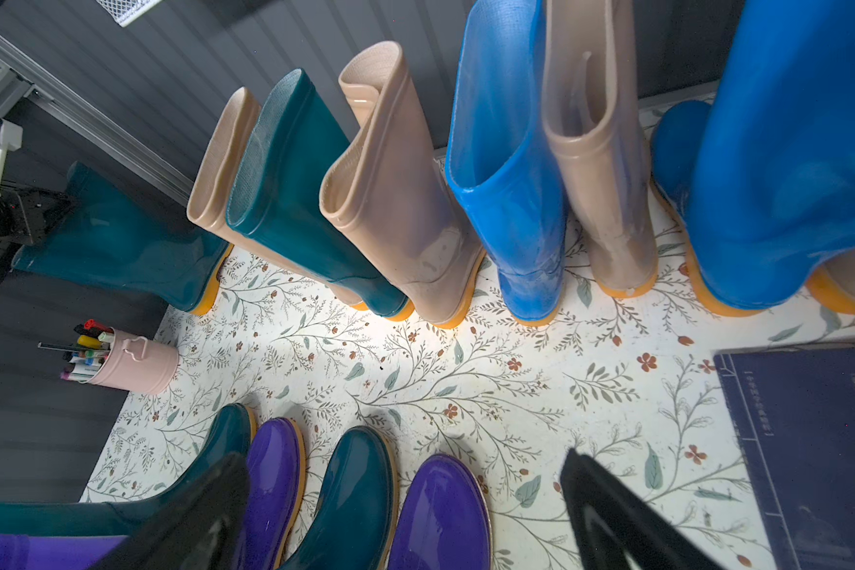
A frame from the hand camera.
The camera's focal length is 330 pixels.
Viewing this image upside down (turned, not mirrored), which side of the bright blue boot at 773,167 is the beige boot at 387,201 on, left or right?
Right
In normalised coordinates running from -1 at the right edge to +1 at the left edge, is the bright blue boot at 773,167's horizontal coordinate positive or negative?
Negative
